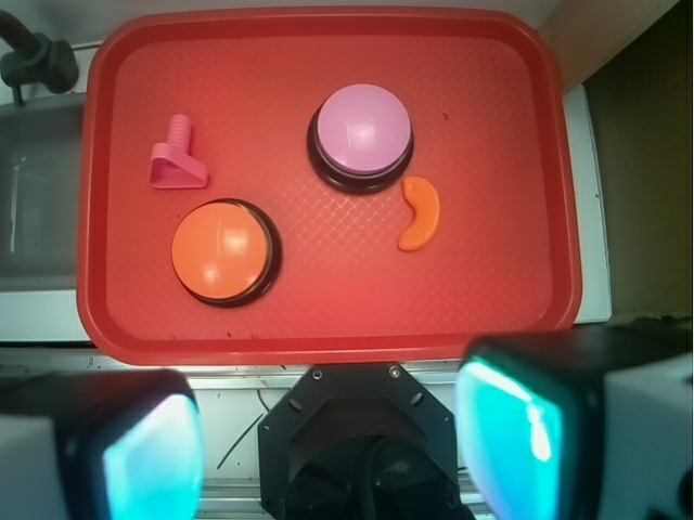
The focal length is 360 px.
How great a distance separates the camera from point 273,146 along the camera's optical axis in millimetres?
298

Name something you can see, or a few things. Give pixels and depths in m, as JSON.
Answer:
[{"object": "orange-topped button", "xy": [221, 251], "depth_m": 0.255}, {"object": "pink button", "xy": [361, 133], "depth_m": 0.264}, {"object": "toy", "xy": [178, 160], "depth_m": 0.263}]

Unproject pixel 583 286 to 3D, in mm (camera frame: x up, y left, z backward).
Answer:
(-19, -225, -304)

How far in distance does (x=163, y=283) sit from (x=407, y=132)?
22.6 centimetres

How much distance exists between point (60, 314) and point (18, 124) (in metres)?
0.184

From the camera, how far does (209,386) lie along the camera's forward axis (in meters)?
0.287

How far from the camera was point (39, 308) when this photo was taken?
29.0cm

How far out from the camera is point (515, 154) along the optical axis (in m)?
0.304

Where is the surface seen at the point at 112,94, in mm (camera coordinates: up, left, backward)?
(149, 189, -297)

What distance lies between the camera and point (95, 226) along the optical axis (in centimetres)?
28.3

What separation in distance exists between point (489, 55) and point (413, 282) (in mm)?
218

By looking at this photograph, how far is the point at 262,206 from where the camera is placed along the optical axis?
0.964 feet

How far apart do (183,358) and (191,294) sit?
0.168 feet

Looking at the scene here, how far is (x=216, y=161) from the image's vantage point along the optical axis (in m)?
0.296

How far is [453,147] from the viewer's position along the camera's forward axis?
30.2 centimetres
